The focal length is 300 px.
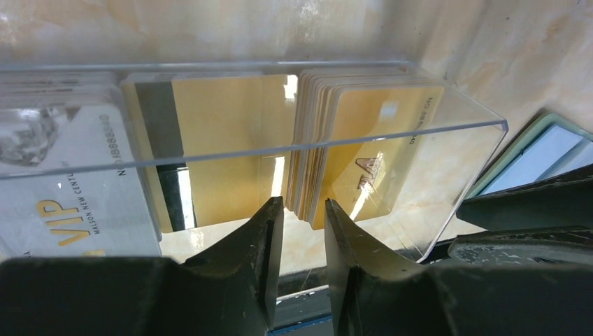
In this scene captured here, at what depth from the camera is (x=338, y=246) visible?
9.1 cm

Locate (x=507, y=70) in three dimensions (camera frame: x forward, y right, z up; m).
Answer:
(0.184, 0.127, 0.060)

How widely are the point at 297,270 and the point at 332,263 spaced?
161 millimetres

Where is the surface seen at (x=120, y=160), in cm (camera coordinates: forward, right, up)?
(11.9, -7.1, 0.3)

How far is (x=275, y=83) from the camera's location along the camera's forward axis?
0.445 ft

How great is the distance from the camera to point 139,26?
0.108 metres

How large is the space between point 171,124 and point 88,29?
4.2 cm

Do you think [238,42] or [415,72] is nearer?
[238,42]

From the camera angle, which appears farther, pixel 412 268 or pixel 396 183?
pixel 396 183

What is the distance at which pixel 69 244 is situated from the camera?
0.135 m

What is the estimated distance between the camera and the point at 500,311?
0.030 m

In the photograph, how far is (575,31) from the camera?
7.17 inches

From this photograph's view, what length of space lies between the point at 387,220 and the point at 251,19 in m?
0.190

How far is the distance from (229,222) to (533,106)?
229 mm

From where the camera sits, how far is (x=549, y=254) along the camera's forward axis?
119 mm

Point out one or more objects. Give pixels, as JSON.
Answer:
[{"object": "white VIP card", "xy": [63, 178]}]

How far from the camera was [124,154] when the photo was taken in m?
0.118

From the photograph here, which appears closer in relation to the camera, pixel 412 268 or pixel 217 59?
pixel 412 268
